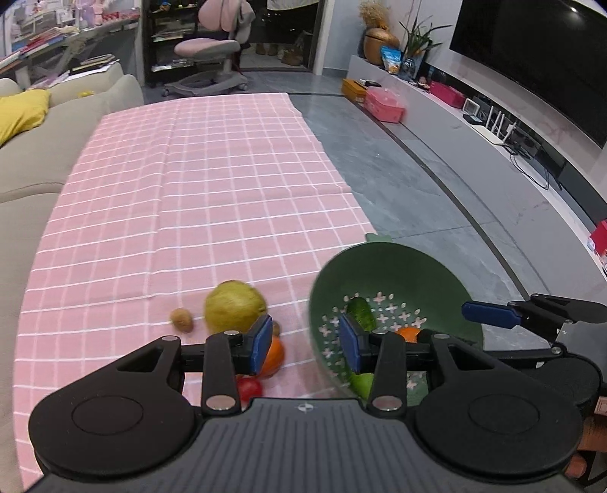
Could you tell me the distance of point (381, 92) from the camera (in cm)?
181.2

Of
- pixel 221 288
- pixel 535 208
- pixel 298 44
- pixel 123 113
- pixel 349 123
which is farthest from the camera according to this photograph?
pixel 298 44

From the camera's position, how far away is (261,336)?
119 mm

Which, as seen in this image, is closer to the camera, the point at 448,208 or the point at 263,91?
the point at 448,208

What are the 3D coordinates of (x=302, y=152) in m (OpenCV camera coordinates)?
(-0.009, -0.218, 0.587)

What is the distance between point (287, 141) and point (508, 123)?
1454 millimetres

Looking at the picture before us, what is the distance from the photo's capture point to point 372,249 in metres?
0.32

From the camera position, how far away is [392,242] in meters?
0.32

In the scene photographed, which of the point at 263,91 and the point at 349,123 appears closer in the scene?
the point at 349,123

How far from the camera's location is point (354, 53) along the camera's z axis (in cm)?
234.2

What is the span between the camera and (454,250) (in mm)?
1067

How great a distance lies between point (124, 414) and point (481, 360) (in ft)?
0.34

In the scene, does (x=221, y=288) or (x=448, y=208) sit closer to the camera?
(x=221, y=288)

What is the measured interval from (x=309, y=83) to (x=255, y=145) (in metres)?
2.14

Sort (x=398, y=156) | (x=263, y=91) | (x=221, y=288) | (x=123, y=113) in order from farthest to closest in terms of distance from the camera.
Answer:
(x=263, y=91) → (x=398, y=156) → (x=123, y=113) → (x=221, y=288)

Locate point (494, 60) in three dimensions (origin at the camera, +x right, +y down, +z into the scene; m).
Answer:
(1.104, -1.127, 1.083)

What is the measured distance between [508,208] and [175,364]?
158.6 cm

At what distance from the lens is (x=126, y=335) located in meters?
0.28

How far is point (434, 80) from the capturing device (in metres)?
1.75

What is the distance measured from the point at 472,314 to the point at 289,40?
4.00m

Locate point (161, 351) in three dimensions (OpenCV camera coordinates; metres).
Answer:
(-0.051, 0.035, 0.087)

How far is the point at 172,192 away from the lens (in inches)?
17.79

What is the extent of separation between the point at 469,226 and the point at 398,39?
5.956ft
